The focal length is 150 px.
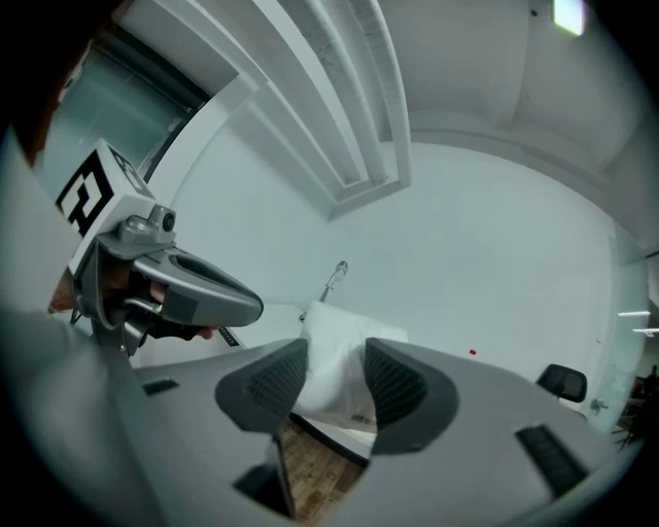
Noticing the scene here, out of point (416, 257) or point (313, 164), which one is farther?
point (313, 164)

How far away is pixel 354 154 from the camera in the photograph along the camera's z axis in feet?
3.301

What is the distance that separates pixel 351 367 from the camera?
10.6 cm

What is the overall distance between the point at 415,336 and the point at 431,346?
108mm

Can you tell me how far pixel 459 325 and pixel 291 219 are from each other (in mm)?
1141

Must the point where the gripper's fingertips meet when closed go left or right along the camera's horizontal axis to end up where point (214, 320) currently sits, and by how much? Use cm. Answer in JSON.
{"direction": "left", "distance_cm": 8.3}

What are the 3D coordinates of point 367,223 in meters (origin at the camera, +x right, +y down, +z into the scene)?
(0.245, -0.262, 1.055)

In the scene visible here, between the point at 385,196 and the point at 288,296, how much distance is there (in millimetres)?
1004

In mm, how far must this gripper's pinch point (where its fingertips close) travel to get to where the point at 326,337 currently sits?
12

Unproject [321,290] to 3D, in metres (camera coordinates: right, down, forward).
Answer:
(-0.072, 0.206, 1.074)

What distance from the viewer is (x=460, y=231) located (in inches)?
30.20

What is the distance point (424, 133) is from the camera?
3.382 ft

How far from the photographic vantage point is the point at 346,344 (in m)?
0.113

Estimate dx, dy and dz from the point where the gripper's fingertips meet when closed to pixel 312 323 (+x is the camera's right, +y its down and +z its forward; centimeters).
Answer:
(-0.9, -0.2, 1.6)

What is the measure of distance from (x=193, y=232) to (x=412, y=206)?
1.221 meters

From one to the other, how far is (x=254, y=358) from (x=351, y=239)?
1.044m

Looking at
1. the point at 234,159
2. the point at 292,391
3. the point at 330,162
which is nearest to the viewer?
the point at 292,391

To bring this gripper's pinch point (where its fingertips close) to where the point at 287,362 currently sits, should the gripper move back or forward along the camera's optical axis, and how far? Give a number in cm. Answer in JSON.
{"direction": "back", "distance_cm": 2.3}

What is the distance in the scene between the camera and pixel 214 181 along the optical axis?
534 millimetres

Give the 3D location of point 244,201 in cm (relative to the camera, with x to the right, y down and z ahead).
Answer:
(-42.5, -29.3, 67.2)

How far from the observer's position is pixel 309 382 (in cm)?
10.2

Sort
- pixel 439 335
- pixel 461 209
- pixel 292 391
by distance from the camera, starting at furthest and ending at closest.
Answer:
pixel 461 209
pixel 439 335
pixel 292 391

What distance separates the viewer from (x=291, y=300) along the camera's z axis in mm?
1095

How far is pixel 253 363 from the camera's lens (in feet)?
0.208

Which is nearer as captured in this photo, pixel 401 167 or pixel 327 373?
pixel 327 373

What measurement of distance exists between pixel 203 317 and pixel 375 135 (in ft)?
3.528

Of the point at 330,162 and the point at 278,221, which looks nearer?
the point at 278,221
